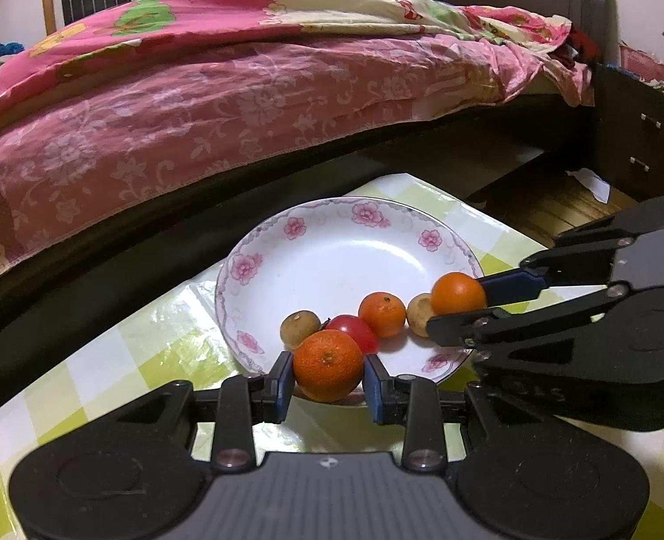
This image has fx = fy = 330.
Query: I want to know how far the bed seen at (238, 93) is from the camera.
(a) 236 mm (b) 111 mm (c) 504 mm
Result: a
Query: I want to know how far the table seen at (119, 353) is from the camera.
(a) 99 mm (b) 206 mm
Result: b
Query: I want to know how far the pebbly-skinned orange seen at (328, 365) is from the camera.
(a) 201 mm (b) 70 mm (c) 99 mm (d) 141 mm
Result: d
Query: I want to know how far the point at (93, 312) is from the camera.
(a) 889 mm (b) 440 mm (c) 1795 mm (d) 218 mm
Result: d
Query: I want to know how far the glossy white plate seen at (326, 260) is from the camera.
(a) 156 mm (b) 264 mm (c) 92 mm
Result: b
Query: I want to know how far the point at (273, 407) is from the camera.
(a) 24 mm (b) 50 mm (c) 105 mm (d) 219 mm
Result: c
